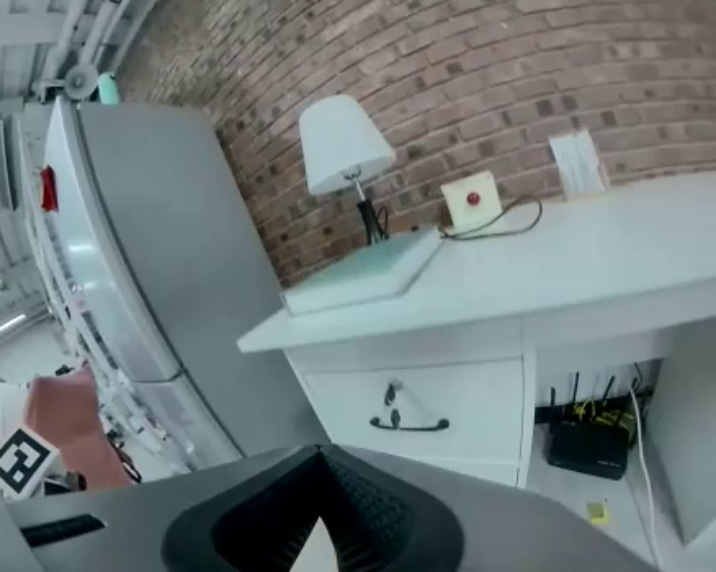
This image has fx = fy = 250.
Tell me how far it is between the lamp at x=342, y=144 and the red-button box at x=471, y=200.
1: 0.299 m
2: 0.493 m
1
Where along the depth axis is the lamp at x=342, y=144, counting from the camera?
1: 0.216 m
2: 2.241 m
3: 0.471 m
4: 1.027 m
3
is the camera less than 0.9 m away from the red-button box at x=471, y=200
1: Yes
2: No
1
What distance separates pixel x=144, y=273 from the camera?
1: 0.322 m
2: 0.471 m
2
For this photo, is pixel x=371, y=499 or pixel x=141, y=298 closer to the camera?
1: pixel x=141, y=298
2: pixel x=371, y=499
2
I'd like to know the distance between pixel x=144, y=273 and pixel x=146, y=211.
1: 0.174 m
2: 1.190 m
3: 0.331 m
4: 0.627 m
1
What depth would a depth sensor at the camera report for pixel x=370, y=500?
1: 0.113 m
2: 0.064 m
2
